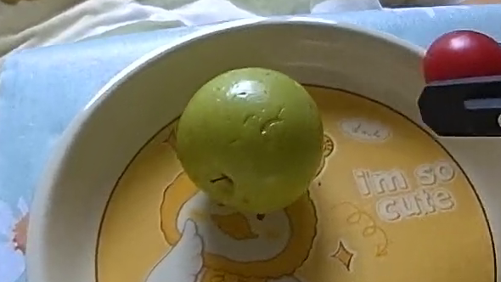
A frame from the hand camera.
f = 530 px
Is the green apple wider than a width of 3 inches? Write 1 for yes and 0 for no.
0
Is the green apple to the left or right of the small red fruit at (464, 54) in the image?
left
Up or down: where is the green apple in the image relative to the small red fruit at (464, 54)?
down
